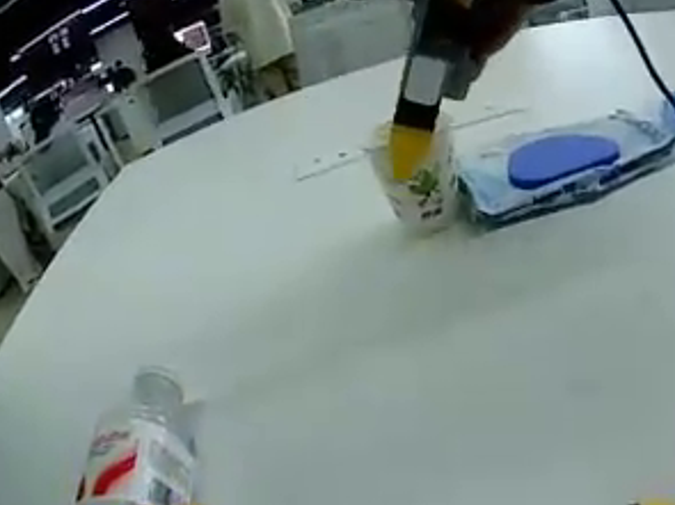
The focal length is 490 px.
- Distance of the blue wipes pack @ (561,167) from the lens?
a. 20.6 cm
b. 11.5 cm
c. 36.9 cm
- c.
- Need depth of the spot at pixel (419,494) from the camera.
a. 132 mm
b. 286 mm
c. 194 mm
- c.
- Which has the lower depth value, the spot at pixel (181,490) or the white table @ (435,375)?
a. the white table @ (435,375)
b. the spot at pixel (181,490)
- b.
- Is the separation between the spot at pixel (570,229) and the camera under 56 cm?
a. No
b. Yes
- b.
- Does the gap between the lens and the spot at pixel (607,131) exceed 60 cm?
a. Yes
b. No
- b.
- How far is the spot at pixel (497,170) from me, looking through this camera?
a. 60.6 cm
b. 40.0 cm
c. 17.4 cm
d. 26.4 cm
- b.
